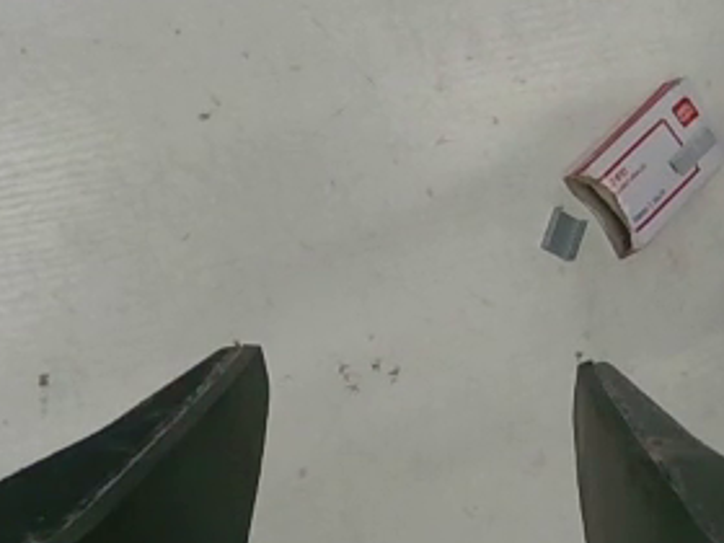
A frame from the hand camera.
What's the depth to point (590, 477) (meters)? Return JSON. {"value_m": 0.13}
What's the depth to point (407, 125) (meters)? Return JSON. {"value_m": 0.36}
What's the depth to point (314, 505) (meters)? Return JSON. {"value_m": 0.34}
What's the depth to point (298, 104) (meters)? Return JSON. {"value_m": 0.35}
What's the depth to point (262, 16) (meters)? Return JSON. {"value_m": 0.35}
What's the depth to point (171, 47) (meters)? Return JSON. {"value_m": 0.34}
